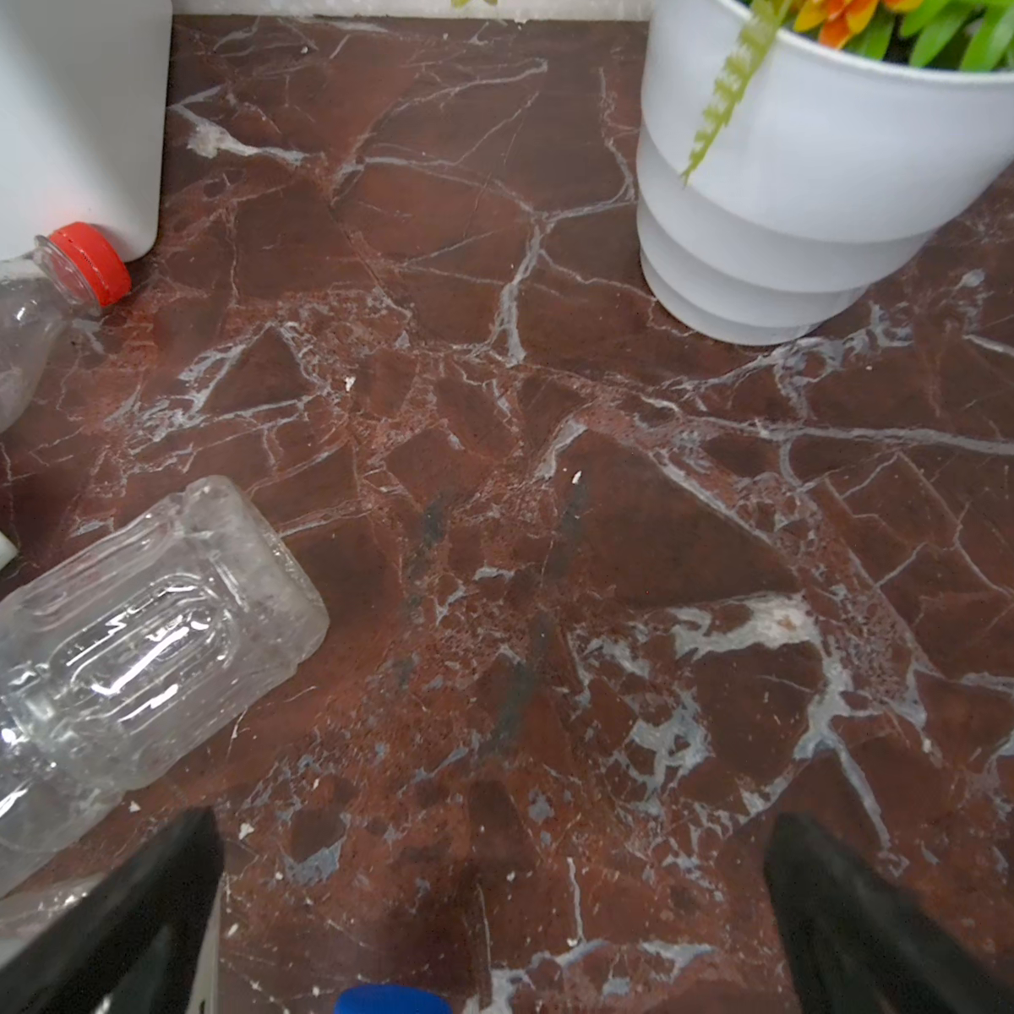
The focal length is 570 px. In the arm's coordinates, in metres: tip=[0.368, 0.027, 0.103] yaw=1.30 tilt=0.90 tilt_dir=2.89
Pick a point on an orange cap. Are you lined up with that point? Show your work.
Orange cap: pixel (81, 241)
Where the gripper would land if lowered straight down: (488, 817)
Offset right in the image ≈ -0.158 m
Offset up in the image ≈ 0.194 m
Image right, in the arm's axes = (cos(yaw), sin(yaw)) = (cos(1.30), sin(1.30)) = (0.267, 0.964)
Image up, in the arm's axes = (-sin(yaw), cos(yaw)) = (-0.964, 0.267)
Move = offset right × image right + offset up × image up = -0.158 × (0.267, 0.964) + 0.194 × (-0.964, 0.267) = (-0.229, -0.101) m
New position = tip + move = (0.368, 0.027) + (-0.229, -0.101) = (0.139, -0.074) m
Distance to move = √((-0.229)² + (-0.101)²) = 0.250 m
Lined up (within 0.02 m)? 0.250 ≥ 0.02, so no
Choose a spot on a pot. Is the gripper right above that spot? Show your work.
Pot: pixel (858, 149)
Where the gripper would land if lowered straight down: (488, 817)
Offset right in the image ≈ 0.100 m
Offset up in the image ≈ 0.148 m
Image right, in the arm's axes = (cos(yaw), sin(yaw)) = (cos(1.30), sin(1.30)) = (0.267, 0.964)
Image up, in the arm's axes = (-sin(yaw), cos(yaw)) = (-0.964, 0.267)
Move = offset right × image right + offset up × image up = 0.100 × (0.267, 0.964) + 0.148 × (-0.964, 0.267) = (-0.116, 0.136) m
New position = tip + move = (0.368, 0.027) + (-0.116, 0.136) = (0.252, 0.163) m
Distance to move = √((-0.116)² + 0.136²) = 0.179 m
Lined up (within 0.02 m)? 0.179 ≥ 0.02, so no
